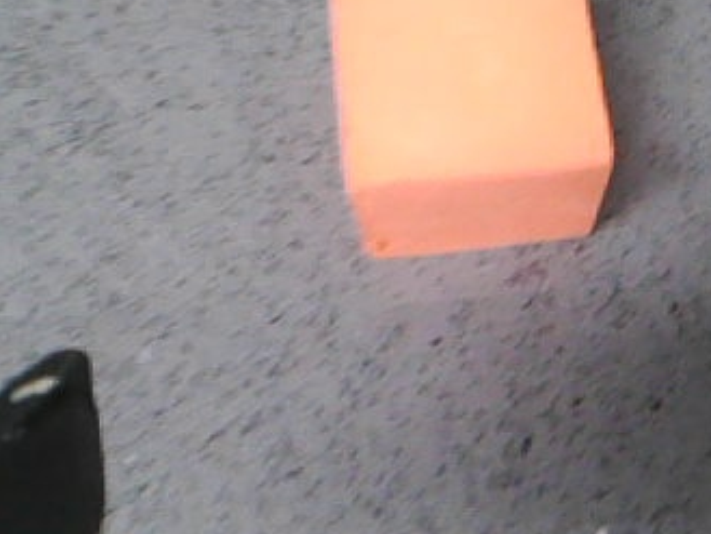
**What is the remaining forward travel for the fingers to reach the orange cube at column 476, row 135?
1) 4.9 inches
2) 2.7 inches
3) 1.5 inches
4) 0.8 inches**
1) 4.9 inches

